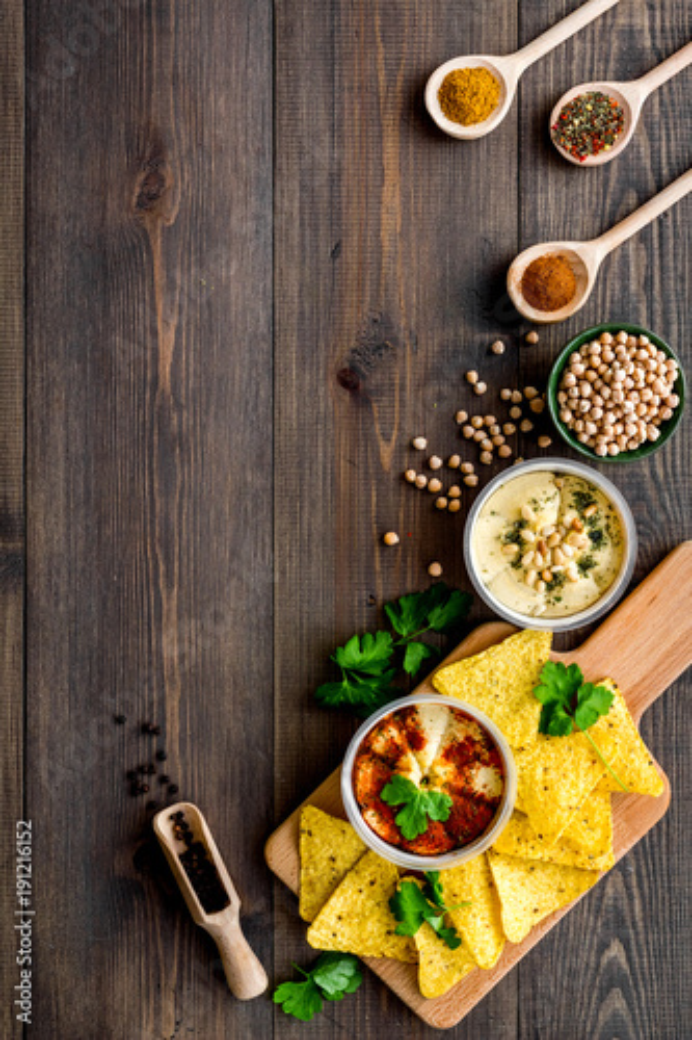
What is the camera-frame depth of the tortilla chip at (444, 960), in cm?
98.5
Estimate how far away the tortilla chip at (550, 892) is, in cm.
98.6
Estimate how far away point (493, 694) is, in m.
0.990
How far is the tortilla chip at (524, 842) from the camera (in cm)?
97.9
